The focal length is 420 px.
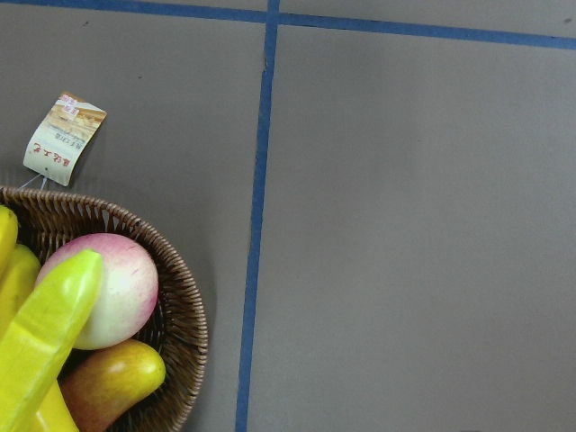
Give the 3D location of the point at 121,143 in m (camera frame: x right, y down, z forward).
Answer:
(-0.143, -0.061, 0.357)

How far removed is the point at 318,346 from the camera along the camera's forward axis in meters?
0.364

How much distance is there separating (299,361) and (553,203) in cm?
26.3

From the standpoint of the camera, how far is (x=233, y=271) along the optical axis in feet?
1.185

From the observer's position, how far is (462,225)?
1.200 ft

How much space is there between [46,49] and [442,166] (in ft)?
1.169

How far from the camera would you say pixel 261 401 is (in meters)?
0.363

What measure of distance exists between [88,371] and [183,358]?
6.9 centimetres

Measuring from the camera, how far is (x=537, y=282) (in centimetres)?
36.8

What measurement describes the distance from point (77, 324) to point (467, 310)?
308mm

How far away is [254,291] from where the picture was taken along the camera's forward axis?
1.188ft

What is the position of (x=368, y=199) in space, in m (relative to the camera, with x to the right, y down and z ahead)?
(0.069, -0.013, 0.363)

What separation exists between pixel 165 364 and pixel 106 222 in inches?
4.97

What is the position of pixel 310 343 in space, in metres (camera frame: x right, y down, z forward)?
(0.018, 0.113, 0.364)

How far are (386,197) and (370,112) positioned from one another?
7.6cm

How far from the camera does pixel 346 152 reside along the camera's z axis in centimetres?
36.2

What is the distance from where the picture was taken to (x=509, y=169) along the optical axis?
1.200 ft

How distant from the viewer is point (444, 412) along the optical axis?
36.7cm
